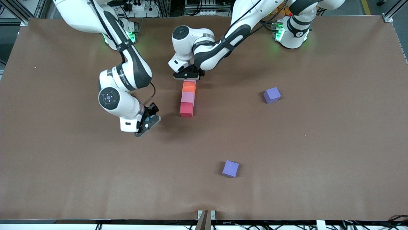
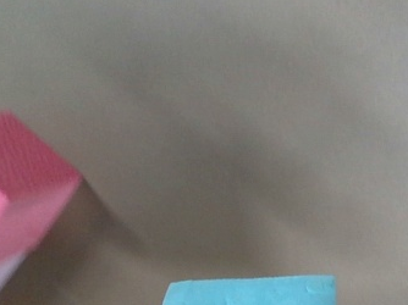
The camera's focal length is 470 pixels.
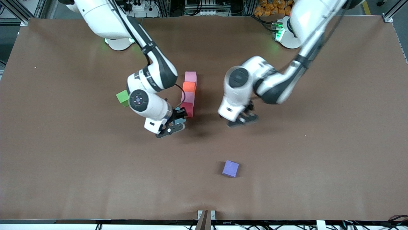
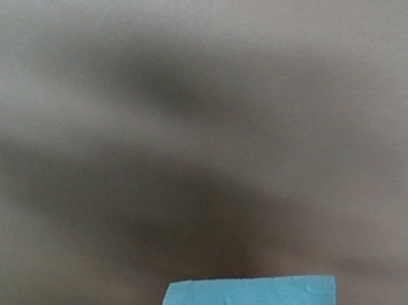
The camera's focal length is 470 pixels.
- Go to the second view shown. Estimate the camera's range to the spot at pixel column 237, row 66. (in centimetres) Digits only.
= 25.2
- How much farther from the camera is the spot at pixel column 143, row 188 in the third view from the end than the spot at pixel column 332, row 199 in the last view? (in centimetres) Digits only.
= 4.6
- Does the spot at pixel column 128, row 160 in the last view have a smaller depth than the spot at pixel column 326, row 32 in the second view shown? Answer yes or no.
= No
